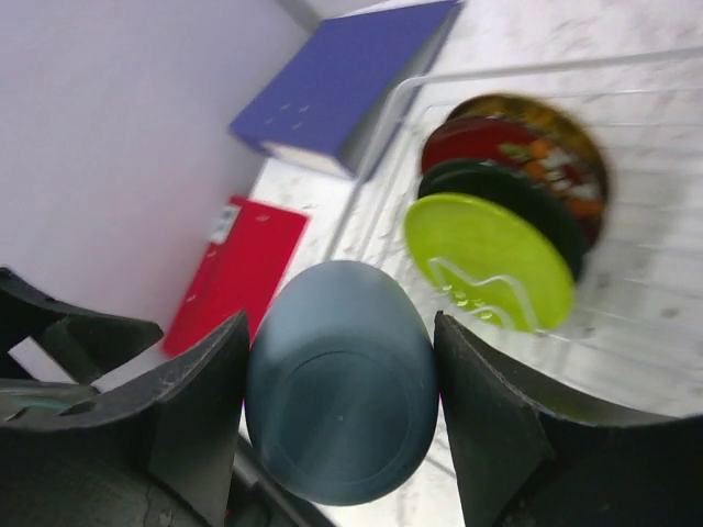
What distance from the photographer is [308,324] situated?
119 mm

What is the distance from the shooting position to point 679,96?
365 millimetres

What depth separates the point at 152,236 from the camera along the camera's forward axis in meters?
0.73

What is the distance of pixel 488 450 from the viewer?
92mm

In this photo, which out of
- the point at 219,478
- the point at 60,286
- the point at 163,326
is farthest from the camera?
the point at 163,326

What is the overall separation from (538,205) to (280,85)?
564mm

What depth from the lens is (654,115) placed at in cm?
37.2

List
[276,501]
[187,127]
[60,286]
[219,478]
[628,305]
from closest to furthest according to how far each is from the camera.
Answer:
[219,478] → [628,305] → [276,501] → [60,286] → [187,127]

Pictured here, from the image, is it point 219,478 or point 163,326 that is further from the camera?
point 163,326

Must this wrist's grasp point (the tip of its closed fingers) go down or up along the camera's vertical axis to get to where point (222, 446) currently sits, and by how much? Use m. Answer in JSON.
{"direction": "down", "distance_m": 0.026}

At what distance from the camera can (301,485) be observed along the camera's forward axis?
12.0 centimetres

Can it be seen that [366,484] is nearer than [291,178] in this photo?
Yes

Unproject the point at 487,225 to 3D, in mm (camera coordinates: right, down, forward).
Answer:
(98, -28, 304)

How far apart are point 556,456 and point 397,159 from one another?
0.53 m

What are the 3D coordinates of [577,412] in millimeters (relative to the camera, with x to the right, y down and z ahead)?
(36, 23, 67)

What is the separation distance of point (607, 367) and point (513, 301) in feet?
0.29

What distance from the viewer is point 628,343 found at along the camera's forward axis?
0.33 metres

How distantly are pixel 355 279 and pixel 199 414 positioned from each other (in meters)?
0.07

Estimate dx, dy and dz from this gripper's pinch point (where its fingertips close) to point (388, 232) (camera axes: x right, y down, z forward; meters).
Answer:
(0.050, -0.060, 0.380)

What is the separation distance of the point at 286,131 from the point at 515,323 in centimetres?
42.5

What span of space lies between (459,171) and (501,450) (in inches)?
10.51

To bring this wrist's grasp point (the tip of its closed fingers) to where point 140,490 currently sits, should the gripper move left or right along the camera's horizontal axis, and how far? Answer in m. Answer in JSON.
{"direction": "left", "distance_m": 0.031}

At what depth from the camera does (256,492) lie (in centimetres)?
50.5

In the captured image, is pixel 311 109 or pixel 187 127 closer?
pixel 311 109

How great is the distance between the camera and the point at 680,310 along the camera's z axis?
314mm

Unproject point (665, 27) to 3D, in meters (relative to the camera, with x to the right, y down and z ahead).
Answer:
(0.291, -0.218, 0.393)

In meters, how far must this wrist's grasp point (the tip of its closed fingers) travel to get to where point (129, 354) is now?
0.21
